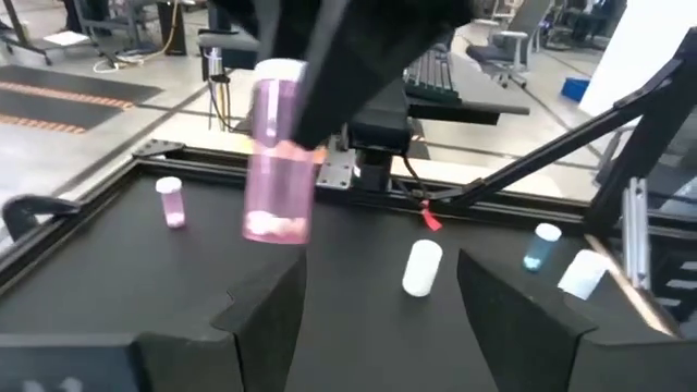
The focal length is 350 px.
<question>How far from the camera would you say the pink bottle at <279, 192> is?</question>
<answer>Around 12.3 centimetres.</answer>
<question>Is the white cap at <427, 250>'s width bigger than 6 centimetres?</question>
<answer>No</answer>
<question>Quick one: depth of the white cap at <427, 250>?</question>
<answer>Looks like 37.7 centimetres.</answer>
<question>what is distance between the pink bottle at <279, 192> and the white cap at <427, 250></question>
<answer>Best guess: 28.1 centimetres.</answer>
